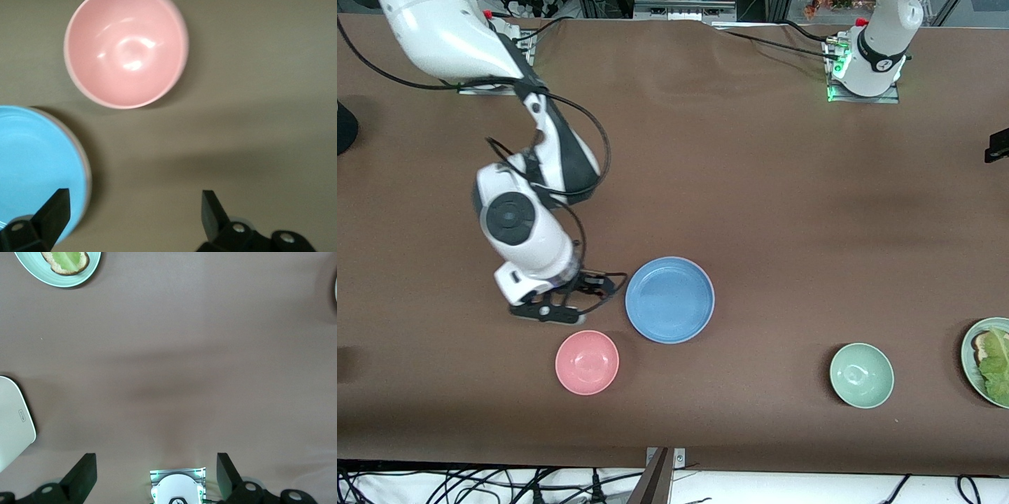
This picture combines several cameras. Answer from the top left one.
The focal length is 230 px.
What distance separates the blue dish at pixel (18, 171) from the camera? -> 31.4 cm
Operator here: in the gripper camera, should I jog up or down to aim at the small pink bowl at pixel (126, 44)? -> Up
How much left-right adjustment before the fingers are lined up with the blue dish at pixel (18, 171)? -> Left by 17.7 cm
